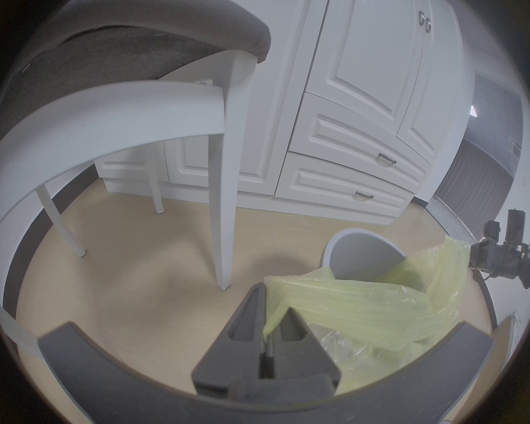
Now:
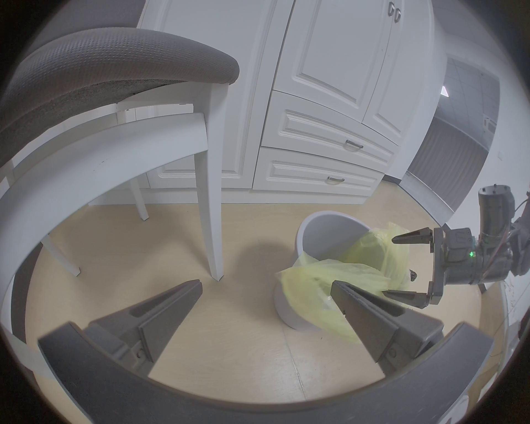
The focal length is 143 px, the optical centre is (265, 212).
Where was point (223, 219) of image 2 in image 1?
[240, 224]
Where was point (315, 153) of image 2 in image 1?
[345, 165]
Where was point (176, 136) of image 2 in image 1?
[183, 107]
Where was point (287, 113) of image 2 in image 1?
[319, 118]
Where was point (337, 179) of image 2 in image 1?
[366, 195]
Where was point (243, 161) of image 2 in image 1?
[268, 166]
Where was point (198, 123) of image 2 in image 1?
[216, 98]
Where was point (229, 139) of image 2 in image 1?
[256, 140]
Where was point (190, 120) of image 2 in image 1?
[206, 92]
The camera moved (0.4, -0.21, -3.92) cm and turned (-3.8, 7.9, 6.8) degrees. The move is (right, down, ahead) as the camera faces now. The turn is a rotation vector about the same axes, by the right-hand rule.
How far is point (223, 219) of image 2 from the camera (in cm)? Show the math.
Match in image 1: (240, 224)
Lens distortion: small
Corrected for the turn = (240, 224) rotated by (3.8, -7.9, -6.8) degrees = (220, 219)
Disparity in x = 220 - 223 = -3 px, too small to triangulate
Depth by eye ~ 53.9 cm
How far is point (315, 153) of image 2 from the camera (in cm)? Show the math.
Match in image 1: (345, 165)
Lens distortion: too large to triangulate
Depth by eye ~ 52.2 cm
